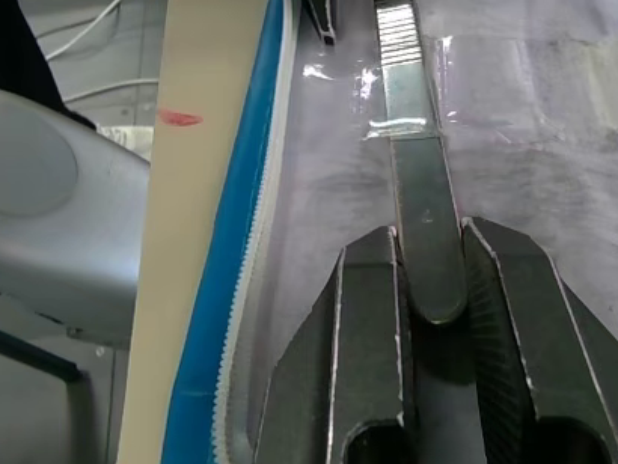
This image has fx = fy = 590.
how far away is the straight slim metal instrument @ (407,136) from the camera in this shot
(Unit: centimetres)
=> 11.8 centimetres
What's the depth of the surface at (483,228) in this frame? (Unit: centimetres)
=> 9.2 centimetres
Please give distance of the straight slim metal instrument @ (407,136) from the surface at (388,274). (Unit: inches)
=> 1.9 inches
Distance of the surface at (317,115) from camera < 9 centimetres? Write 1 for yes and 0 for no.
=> 0
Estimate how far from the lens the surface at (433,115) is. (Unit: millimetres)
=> 121 millimetres
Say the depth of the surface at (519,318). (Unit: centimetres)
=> 6.6 centimetres
